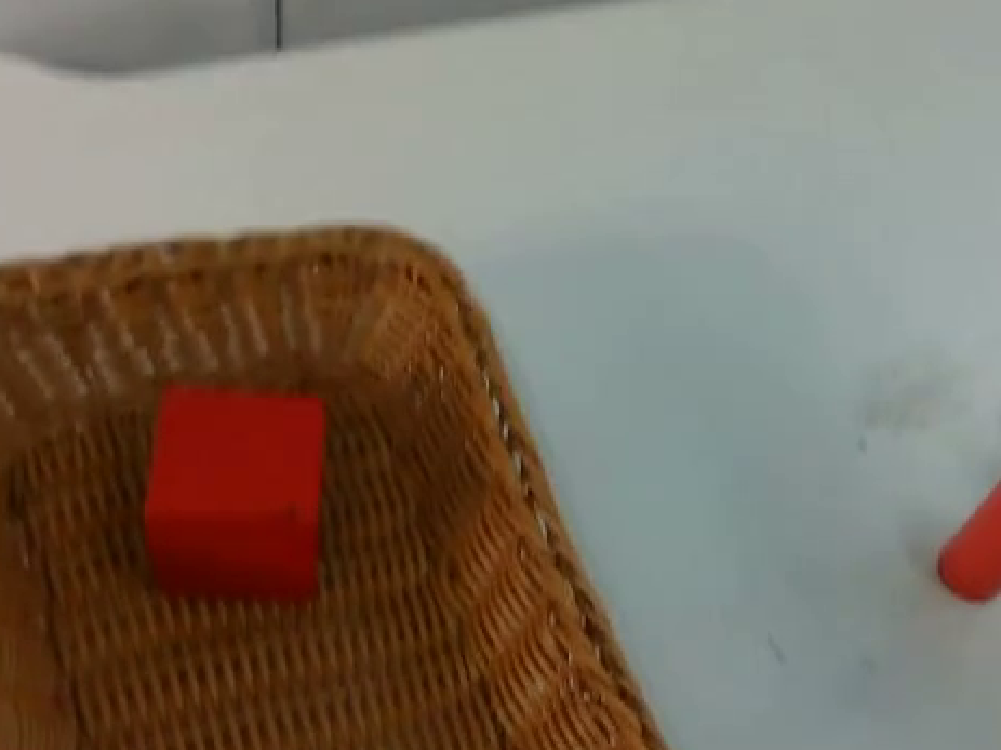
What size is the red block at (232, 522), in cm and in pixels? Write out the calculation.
Real span ~ 6.6 cm
Edge pixels: (228, 594), (240, 393)
Span in the image = sqrt((240 - 228)**2 + (594 - 393)**2) = 201 px
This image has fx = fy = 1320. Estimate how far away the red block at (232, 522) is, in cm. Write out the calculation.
Distance = focal length * real span / span in the image = 1320 * 6.6 / 201 = 43.3 cm
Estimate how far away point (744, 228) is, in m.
0.631
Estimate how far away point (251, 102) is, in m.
0.595
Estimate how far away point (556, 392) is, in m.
0.549
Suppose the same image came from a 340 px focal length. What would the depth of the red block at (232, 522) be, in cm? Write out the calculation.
Distance = focal length * real span / span in the image = 340 * 6.6 / 201 = 11.2 cm
